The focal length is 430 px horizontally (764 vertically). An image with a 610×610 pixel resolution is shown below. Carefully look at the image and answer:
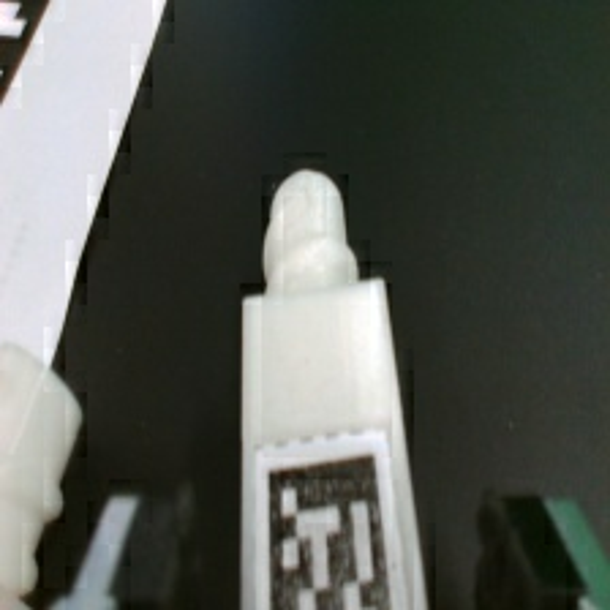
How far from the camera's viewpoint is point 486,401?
0.12 m

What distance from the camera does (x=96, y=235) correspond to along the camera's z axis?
0.451ft

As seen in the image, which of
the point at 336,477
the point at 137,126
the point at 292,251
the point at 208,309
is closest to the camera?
the point at 336,477

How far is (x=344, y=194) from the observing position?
0.14 metres

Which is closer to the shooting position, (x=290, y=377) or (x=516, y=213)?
(x=290, y=377)

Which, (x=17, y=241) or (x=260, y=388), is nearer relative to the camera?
(x=260, y=388)

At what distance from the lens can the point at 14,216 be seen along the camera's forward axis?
14.1 cm

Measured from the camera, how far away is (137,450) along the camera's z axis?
0.11 metres

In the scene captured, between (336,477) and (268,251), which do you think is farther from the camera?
(268,251)

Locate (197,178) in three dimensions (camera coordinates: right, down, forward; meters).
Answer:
(-0.038, -0.023, 0.145)

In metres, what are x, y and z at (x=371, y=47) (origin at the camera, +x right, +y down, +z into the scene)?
(0.024, -0.055, 0.167)

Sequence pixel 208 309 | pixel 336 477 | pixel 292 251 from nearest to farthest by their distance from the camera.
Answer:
pixel 336 477
pixel 292 251
pixel 208 309

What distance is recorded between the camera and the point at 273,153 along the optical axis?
14.9 centimetres

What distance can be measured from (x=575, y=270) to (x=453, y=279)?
0.04 m

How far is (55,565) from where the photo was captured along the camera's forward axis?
0.10 meters

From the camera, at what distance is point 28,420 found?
3.62 inches

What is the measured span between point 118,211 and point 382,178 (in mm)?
87

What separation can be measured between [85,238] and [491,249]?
0.417 ft

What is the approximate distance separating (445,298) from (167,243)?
0.09 m

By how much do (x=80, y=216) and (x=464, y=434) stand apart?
0.12 metres

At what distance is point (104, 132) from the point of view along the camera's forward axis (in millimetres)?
153

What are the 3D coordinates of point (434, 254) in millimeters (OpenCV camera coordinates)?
(38, -8, 132)

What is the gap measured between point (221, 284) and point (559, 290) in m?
0.10
